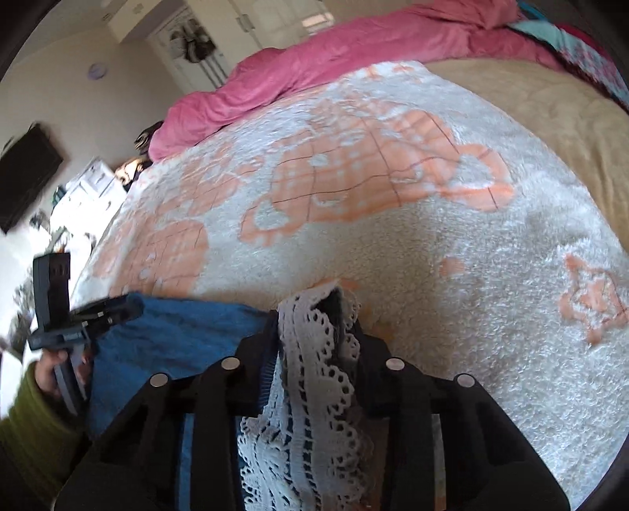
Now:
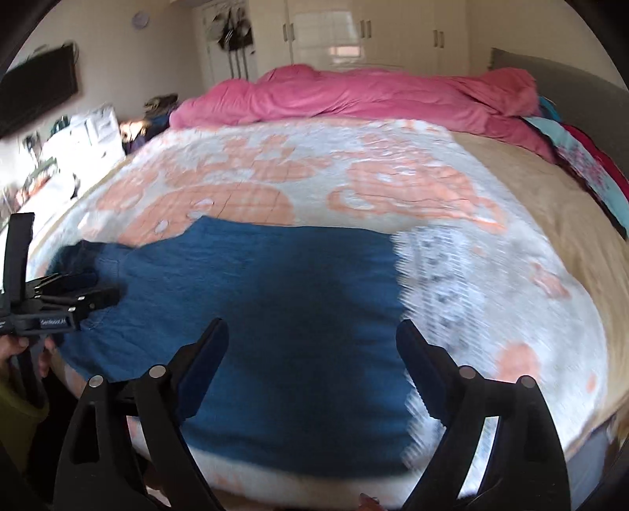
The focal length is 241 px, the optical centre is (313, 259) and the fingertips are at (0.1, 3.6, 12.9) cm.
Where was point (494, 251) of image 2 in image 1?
[486, 254]
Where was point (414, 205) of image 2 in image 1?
[349, 196]
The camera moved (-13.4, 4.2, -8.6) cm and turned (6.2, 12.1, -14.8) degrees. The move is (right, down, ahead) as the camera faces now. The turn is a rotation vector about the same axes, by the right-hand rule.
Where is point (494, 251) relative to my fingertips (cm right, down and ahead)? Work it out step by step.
In image 1: (486, 254)
Lens distortion: too large to triangulate
Depth by eye ≈ 21.5 cm
Right of the camera ≈ 20.4 cm
Down from the camera ≈ -0.9 cm
From the fingertips = (right, down, depth) - fingertips = (20.4, -0.9, 21.5) - (0.1, 3.6, 12.9) = (20.3, -4.5, 8.6) cm
Would closing now pinch that exact spot? no
